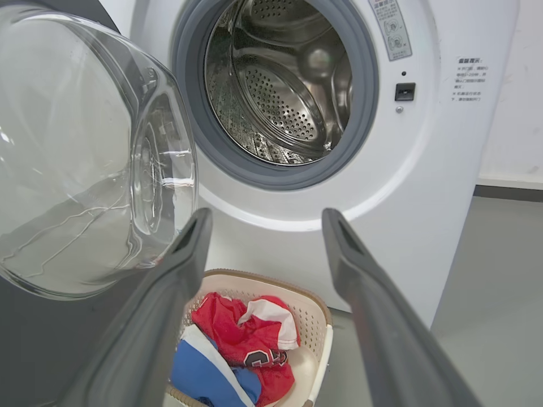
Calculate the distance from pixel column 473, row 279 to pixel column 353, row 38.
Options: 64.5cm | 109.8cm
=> 64.5cm
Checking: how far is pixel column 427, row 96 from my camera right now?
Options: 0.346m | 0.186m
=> 0.346m
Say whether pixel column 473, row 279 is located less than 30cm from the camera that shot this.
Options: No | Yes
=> No
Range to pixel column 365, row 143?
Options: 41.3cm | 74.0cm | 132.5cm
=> 41.3cm
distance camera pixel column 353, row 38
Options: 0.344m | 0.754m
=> 0.344m
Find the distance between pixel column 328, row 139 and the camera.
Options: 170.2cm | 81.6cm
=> 81.6cm
